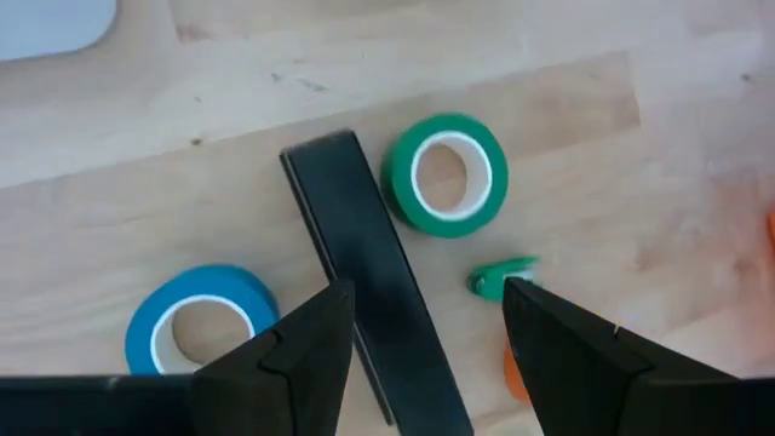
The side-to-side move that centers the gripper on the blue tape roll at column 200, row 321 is 10 cm left.
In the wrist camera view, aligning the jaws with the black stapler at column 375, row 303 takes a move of 2 cm left and 3 cm down.
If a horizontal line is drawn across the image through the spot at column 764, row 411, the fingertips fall above it.
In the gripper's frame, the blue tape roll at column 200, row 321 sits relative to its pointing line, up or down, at 5 cm down.
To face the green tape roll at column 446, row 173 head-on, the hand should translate 2 cm right and 1 cm up.
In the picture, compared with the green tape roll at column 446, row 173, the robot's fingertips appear lower.
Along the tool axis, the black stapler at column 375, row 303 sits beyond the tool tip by 4 cm.
